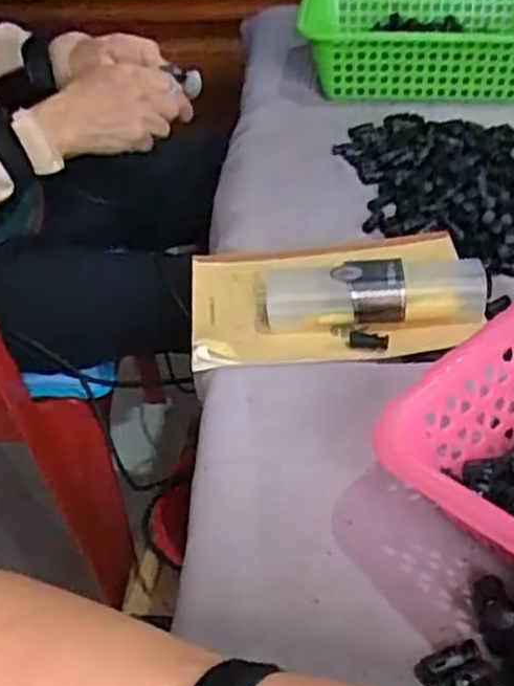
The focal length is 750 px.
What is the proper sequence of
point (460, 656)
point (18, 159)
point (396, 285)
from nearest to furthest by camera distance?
point (460, 656), point (396, 285), point (18, 159)

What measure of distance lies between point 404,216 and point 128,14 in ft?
3.926

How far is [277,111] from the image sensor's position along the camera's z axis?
868 mm

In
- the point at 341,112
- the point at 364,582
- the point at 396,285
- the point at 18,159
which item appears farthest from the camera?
the point at 341,112

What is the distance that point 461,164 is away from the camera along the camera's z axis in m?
0.711

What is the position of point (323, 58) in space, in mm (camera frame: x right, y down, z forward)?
(76, -304, 866)

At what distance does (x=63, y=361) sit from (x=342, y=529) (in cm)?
48.9

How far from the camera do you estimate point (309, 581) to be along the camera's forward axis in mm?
360

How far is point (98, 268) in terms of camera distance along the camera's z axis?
83.3 centimetres

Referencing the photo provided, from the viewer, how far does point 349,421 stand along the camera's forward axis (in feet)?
1.488

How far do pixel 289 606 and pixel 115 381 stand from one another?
1.656 feet

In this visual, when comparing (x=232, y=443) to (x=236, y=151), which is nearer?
(x=232, y=443)

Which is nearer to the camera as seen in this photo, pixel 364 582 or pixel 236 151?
pixel 364 582

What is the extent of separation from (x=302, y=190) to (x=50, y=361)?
1.016ft

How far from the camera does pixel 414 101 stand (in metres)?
0.888

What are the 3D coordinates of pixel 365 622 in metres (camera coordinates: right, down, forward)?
(0.051, 0.133, 0.339)

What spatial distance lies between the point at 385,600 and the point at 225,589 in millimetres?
79

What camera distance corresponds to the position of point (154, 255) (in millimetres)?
831

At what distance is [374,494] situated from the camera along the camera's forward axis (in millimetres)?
407

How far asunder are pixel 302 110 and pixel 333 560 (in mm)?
635

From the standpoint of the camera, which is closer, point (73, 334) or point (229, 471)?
point (229, 471)

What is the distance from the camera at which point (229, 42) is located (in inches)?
67.83

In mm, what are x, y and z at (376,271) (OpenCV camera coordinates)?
(86, -50, 539)
